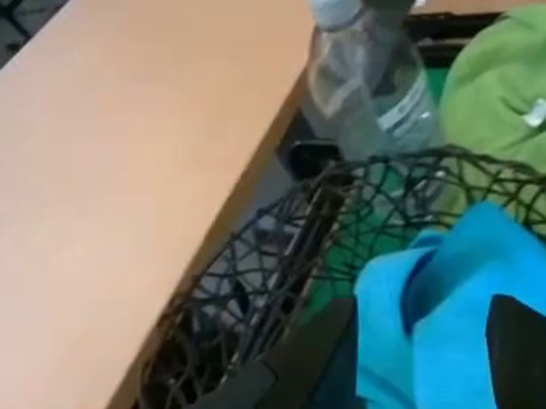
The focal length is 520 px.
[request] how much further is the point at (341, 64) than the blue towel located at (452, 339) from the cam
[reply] About 12.2cm further away.
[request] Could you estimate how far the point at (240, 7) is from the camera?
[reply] That's 88.6cm.
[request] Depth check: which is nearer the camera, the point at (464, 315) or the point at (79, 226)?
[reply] Going with the point at (464, 315).
